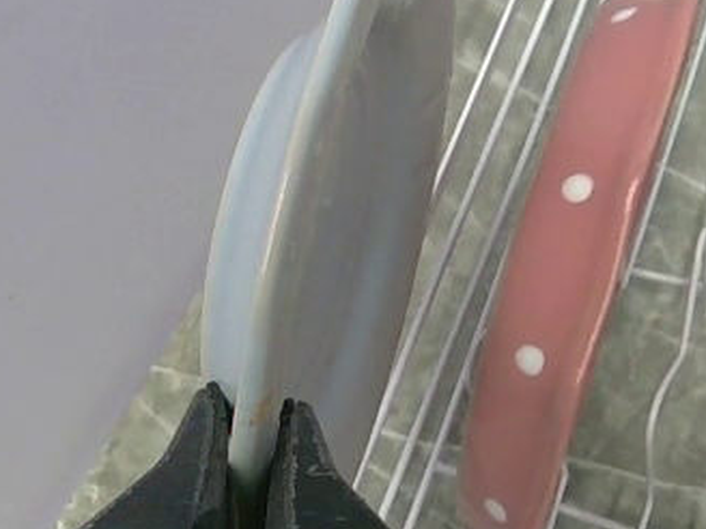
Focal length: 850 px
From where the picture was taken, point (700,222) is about 39.9 cm away.
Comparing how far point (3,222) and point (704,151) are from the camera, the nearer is point (3,222).
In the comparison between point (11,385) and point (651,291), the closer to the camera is point (11,385).
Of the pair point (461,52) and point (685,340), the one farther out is point (461,52).
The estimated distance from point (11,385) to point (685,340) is 28.3 cm.
